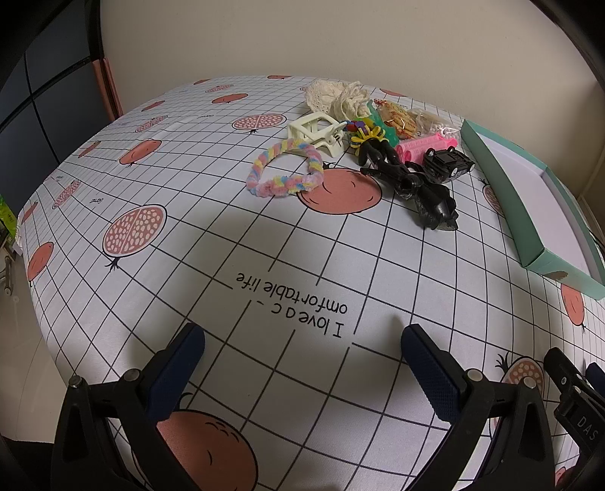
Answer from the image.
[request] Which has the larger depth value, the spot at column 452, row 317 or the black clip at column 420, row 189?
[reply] the black clip at column 420, row 189
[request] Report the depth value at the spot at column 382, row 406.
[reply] 9 centimeters
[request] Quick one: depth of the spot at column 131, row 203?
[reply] 18 centimeters
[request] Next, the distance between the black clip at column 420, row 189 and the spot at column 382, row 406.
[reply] 15 centimeters
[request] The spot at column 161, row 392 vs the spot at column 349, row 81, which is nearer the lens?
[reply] the spot at column 161, row 392
